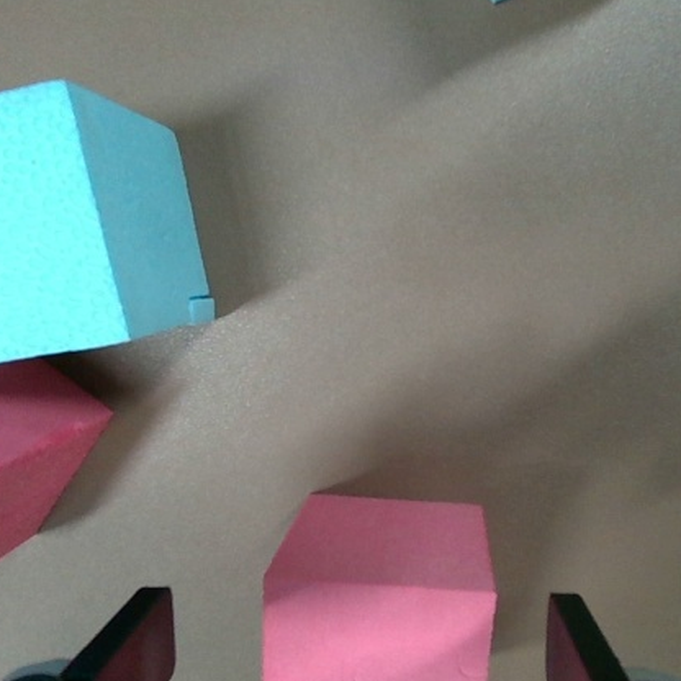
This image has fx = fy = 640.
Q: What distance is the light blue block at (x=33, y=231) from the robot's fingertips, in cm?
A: Approximately 12 centimetres.
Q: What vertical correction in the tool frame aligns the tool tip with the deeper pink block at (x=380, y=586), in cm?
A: 1 centimetre up.
